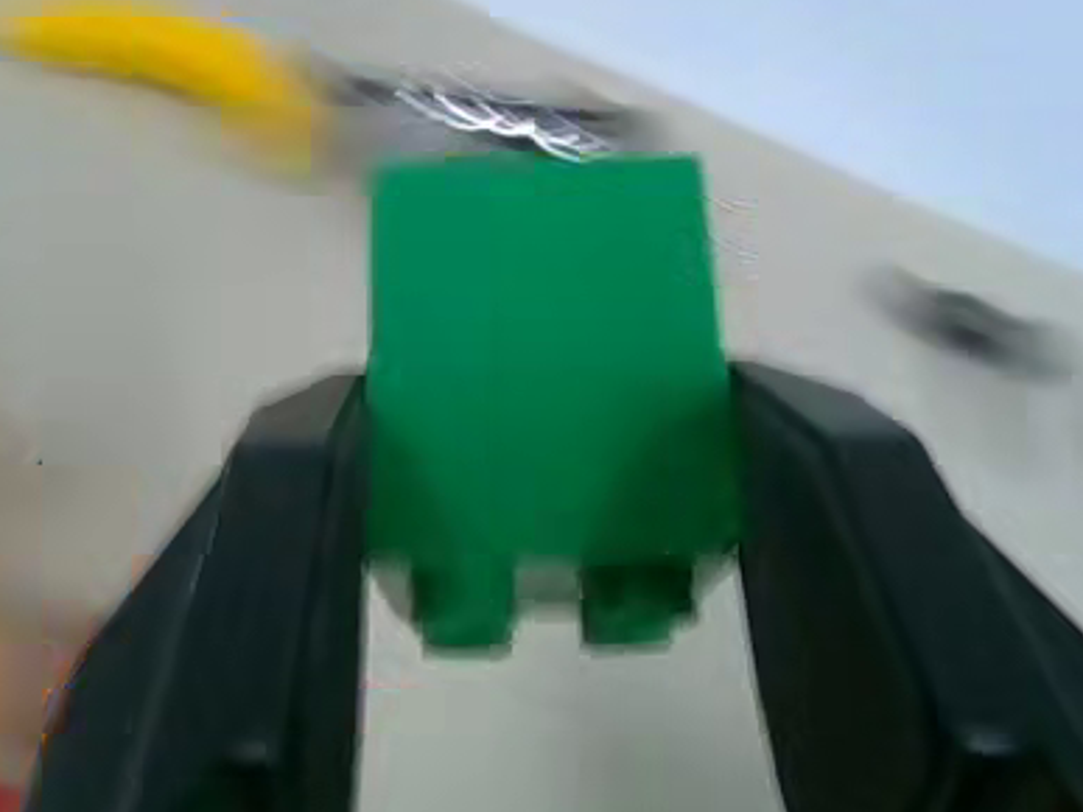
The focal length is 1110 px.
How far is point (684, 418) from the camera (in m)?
0.094
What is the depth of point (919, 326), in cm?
48.2
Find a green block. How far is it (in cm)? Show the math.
Position in the image: (549, 399)
Endpoints: (547, 165), (554, 568)
Span in pixels = √((554 − 547)² + (568 − 165)²) = 403 px
Real span ≈ 3.6 cm
Depth = focal length × real span ÷ span in pixels = 1110 × 3.6 ÷ 403 = 9.9 cm
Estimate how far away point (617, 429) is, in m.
0.094
